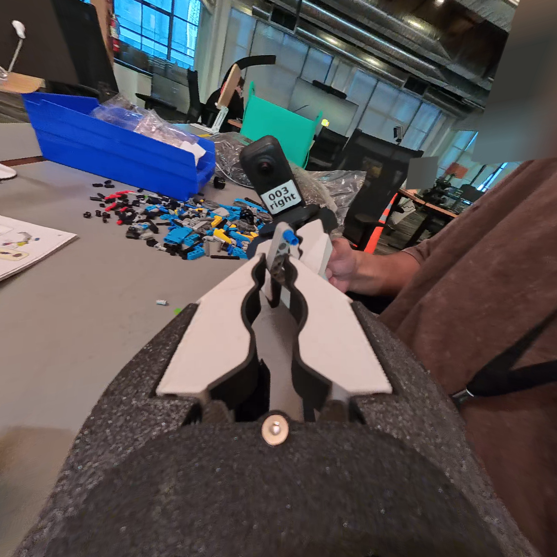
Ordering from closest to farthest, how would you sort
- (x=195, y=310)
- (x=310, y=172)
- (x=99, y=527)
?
1. (x=99, y=527)
2. (x=195, y=310)
3. (x=310, y=172)

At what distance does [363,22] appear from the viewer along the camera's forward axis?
3.885 meters

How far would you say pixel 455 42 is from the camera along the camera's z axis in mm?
3826

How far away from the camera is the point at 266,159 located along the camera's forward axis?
0.235 m

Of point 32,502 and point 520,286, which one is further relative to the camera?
point 520,286

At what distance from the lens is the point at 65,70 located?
1.219ft

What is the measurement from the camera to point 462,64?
12.972ft

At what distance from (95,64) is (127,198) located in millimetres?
1495

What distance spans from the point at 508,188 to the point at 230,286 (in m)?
0.346

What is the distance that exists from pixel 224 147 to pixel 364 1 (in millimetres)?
4953

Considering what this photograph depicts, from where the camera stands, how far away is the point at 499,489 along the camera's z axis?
190mm

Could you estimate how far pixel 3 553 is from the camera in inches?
4.37

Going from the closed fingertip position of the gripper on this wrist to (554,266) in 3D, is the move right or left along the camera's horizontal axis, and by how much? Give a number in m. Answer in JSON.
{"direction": "right", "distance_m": 0.238}

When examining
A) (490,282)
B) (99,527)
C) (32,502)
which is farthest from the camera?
(490,282)

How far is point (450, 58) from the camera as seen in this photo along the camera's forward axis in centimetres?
392.6

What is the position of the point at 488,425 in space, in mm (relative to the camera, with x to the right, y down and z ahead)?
(183, 128, 204)

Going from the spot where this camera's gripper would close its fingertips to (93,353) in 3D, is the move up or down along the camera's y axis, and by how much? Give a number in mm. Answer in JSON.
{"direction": "down", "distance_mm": 78}

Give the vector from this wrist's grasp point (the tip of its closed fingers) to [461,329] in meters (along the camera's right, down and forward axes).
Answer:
(0.191, 0.068, 0.091)

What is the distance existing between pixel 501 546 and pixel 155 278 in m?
0.319

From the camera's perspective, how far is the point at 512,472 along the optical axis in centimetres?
18.4

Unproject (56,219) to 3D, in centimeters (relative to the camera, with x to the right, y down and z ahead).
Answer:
(-30.1, -7.9, 31.6)

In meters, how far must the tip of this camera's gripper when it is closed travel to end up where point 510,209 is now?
0.290

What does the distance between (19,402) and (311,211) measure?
10.60 inches

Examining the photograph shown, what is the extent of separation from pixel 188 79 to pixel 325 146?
1797 mm

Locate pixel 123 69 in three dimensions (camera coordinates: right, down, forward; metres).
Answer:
(-2.540, -3.420, 3.829)
